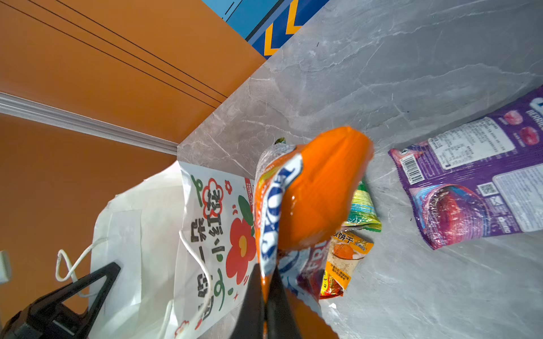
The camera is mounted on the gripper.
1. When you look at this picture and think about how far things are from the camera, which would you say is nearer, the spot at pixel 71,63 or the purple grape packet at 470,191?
the purple grape packet at 470,191
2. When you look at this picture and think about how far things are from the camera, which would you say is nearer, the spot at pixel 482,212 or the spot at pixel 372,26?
the spot at pixel 482,212
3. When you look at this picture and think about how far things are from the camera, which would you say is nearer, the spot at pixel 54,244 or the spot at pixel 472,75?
the spot at pixel 472,75
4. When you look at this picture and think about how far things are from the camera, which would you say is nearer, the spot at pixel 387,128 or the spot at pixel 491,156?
the spot at pixel 491,156
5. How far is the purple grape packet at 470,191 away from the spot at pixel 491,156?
about 4.0 cm
